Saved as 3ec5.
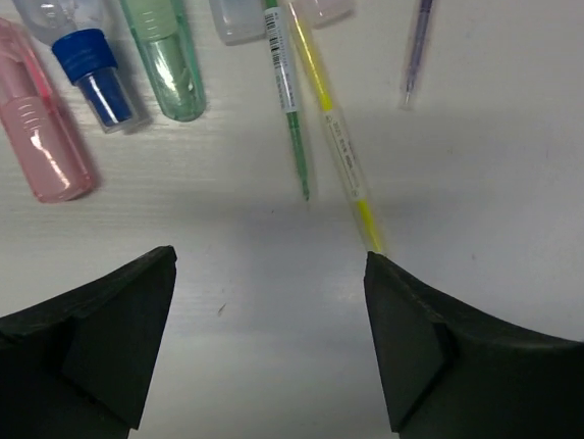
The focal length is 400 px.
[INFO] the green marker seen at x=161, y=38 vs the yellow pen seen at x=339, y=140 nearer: the green marker
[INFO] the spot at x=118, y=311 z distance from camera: 100 mm
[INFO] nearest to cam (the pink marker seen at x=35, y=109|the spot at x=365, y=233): the pink marker seen at x=35, y=109
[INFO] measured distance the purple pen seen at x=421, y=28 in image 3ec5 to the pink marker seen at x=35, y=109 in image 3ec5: 188 mm
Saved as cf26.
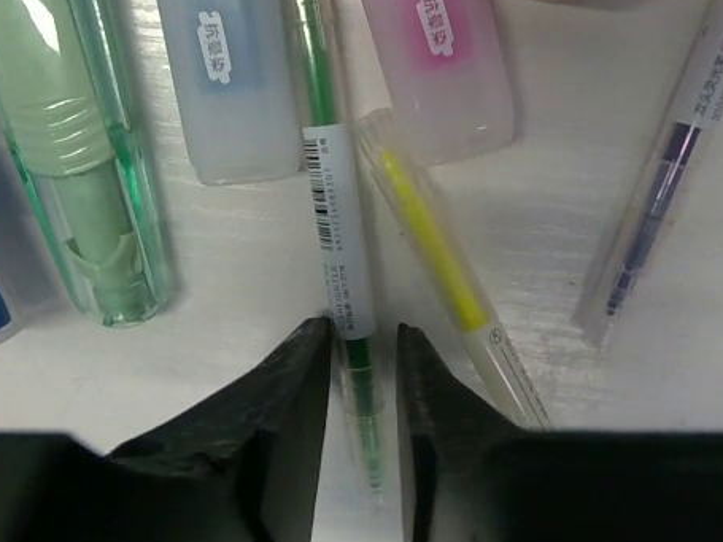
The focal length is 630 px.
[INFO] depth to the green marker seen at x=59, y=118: 127 mm
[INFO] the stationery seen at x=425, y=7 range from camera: 115 mm
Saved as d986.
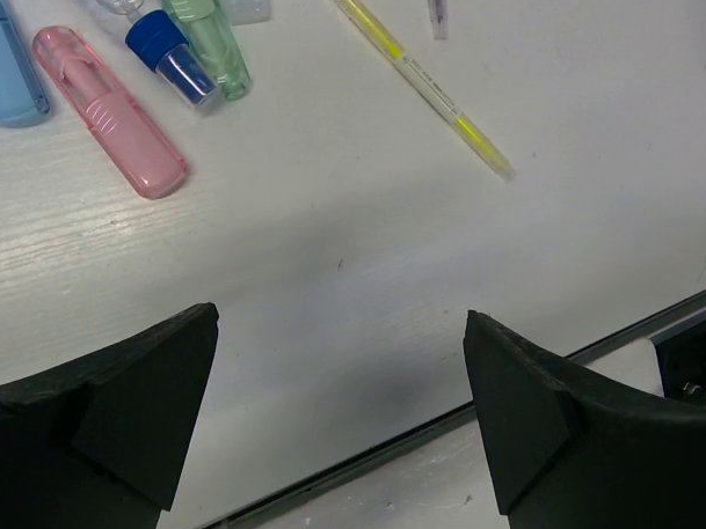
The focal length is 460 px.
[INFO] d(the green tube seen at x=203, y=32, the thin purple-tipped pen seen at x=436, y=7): 134 mm
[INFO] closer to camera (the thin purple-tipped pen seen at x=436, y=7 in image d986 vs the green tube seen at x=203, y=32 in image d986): the green tube
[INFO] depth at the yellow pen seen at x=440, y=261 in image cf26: 144 mm
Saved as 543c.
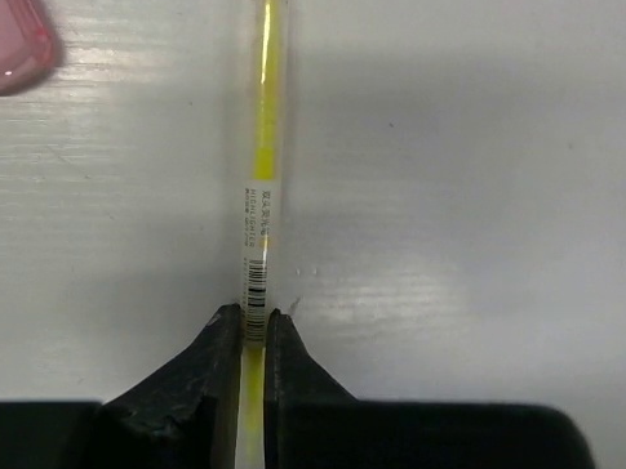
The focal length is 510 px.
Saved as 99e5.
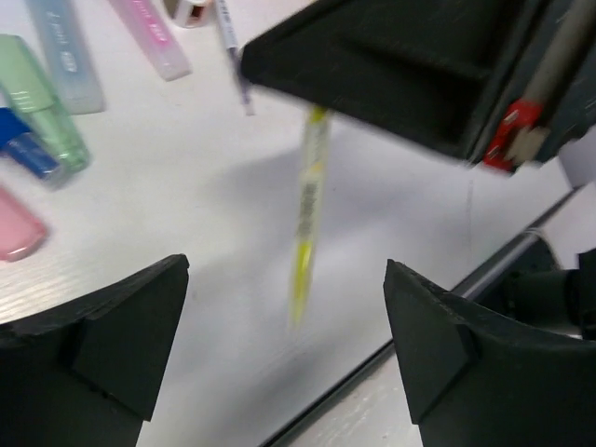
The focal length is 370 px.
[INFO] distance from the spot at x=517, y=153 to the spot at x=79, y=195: 227 mm
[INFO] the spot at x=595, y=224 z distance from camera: 525 mm
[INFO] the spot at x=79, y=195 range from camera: 220 mm
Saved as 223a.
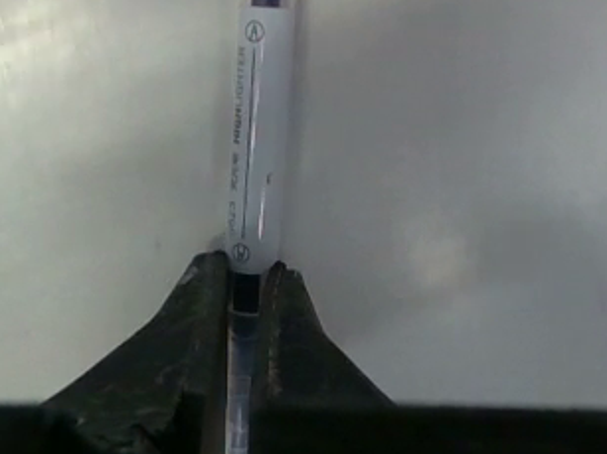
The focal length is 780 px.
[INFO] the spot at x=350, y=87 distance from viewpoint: 144 mm
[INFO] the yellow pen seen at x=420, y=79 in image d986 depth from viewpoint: 262 mm
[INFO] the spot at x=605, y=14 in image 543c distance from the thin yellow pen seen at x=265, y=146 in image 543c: 109 mm
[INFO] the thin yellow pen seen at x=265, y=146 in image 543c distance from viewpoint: 142 mm
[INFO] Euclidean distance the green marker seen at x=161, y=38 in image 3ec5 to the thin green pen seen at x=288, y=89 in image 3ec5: 63 mm
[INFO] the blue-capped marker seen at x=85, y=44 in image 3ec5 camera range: 164 mm
